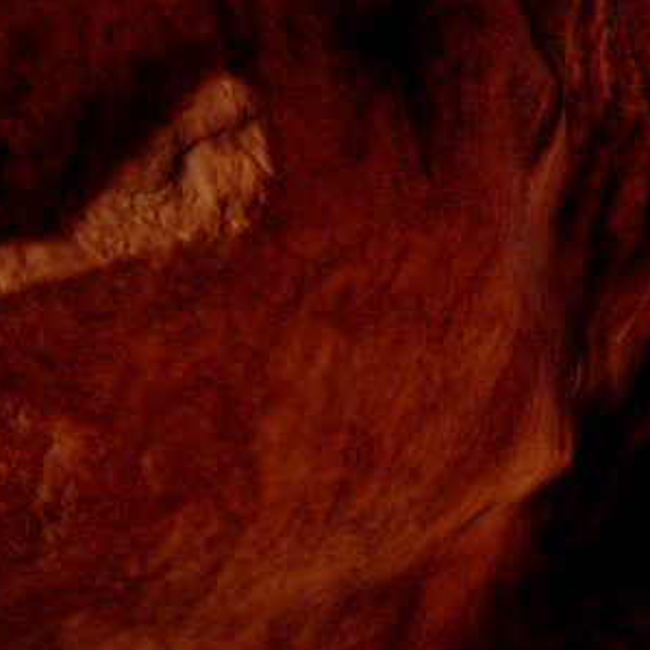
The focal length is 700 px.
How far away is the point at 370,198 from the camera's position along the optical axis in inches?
94.1

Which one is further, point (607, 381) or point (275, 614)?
point (607, 381)

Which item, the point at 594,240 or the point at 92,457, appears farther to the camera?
the point at 594,240

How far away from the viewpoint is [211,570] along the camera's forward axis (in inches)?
90.8

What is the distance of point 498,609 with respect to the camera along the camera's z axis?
3479 millimetres

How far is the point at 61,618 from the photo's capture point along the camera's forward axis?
2133mm

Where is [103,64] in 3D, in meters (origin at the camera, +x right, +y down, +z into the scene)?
(-0.56, -0.67, 2.22)

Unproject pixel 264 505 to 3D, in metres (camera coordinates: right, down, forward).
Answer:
(-0.19, 0.60, 2.30)

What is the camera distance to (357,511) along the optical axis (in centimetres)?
255

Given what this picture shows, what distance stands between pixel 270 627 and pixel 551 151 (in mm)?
2587

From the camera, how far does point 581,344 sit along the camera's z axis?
4.28 m

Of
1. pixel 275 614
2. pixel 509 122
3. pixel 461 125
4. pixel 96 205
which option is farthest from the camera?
pixel 509 122

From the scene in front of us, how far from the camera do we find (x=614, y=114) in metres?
4.43

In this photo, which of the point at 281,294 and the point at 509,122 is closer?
the point at 281,294

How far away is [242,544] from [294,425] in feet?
1.46

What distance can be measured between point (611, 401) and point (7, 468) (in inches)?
157

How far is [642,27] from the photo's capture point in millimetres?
5453

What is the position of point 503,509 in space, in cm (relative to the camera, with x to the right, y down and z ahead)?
(93, 97, 345)

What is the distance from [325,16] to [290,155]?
65 centimetres

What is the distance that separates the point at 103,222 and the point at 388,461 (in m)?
1.20

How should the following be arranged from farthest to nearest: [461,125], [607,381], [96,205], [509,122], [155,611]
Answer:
[607,381], [509,122], [461,125], [155,611], [96,205]

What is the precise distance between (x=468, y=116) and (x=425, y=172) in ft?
1.27

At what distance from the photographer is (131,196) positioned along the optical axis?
84.3 inches
